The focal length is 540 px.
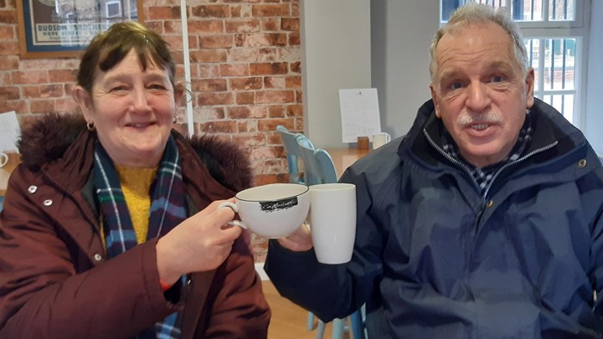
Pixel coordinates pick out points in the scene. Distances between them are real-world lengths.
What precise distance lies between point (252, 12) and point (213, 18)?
8.8 inches

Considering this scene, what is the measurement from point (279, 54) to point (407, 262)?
7.16ft

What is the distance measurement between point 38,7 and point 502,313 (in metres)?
2.84

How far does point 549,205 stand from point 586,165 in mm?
120

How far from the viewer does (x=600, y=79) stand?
12.5 feet

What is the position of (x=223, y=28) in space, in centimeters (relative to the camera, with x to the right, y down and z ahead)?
(-44, -79, 303)

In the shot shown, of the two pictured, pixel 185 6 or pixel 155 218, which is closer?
pixel 155 218

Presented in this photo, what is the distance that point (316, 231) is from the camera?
920 millimetres

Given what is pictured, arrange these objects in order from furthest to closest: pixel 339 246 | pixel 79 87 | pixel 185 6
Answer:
1. pixel 185 6
2. pixel 79 87
3. pixel 339 246

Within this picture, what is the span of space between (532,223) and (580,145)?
0.19 metres

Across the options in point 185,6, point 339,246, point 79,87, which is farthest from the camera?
point 185,6

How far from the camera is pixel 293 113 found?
10.4 ft

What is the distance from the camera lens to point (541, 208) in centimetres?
108

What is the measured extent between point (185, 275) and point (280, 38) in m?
2.25

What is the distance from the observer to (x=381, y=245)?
116 centimetres

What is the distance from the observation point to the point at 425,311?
3.42ft

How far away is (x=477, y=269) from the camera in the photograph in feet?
3.55

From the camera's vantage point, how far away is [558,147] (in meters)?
1.11

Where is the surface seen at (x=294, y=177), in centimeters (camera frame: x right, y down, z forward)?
(-3, 4, 261)

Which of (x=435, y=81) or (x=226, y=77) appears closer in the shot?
(x=435, y=81)

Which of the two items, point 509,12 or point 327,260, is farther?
point 509,12

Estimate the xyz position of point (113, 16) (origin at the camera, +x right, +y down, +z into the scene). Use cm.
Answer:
(-104, -84, 298)

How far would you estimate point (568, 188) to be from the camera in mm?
1077
